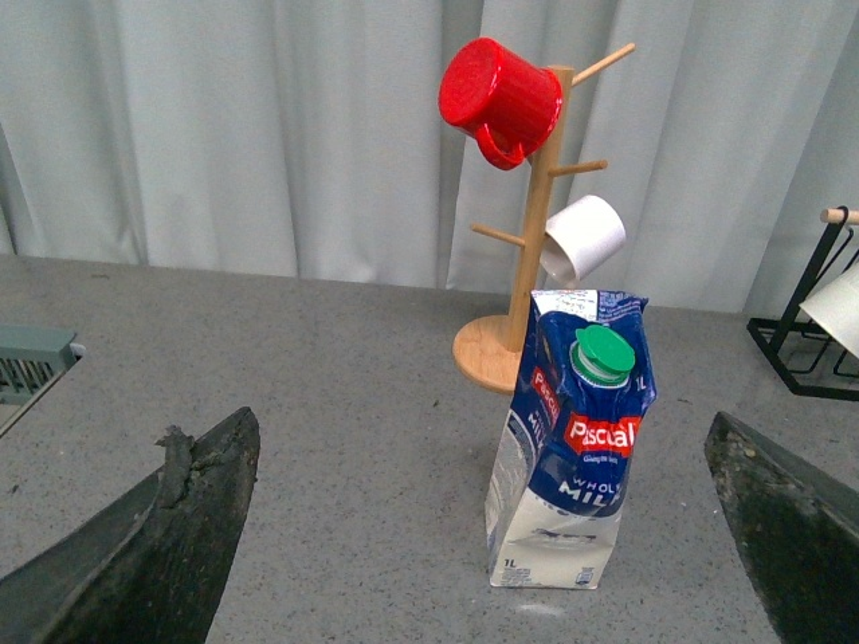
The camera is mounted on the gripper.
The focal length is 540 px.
- the cup at (585, 234) depth from viewpoint: 51 cm
- the green cap at (604, 356) horizontal offset from tool tip: 8 cm to the right
- closest to end effector among the milk carton at (585, 389) and the red mug at (497, 97): the milk carton
